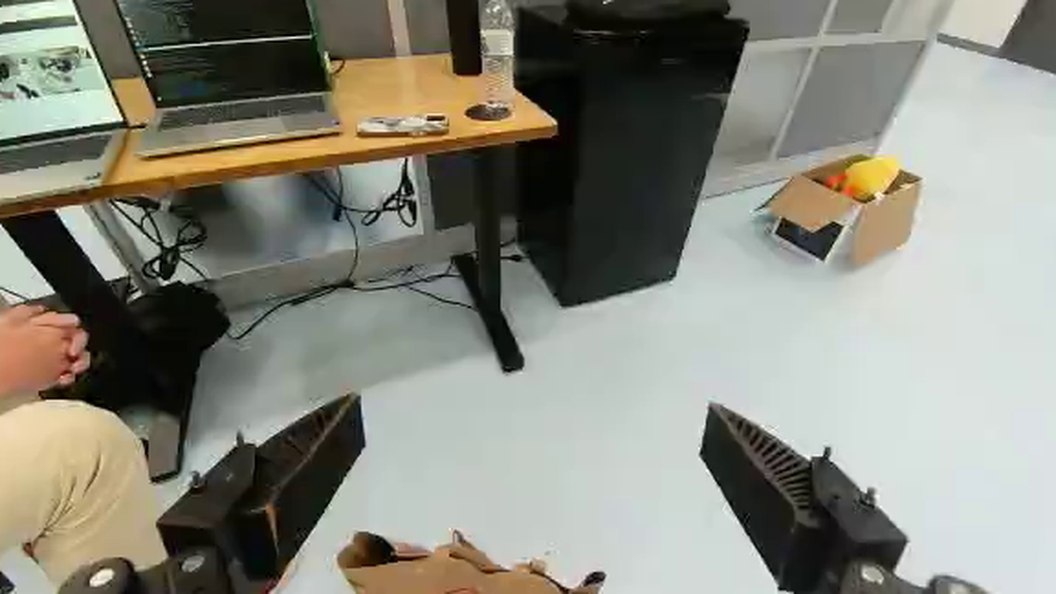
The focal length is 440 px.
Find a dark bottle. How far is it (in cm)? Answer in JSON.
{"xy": [462, 10], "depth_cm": 87.1}
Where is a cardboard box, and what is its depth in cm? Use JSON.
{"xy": [882, 226], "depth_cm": 164.1}
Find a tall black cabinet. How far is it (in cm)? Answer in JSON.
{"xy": [624, 147], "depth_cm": 116.2}
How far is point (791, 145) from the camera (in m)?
2.070
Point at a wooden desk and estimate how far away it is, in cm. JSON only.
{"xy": [417, 83], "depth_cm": 92.3}
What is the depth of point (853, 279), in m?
1.626
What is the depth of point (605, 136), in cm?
112.1
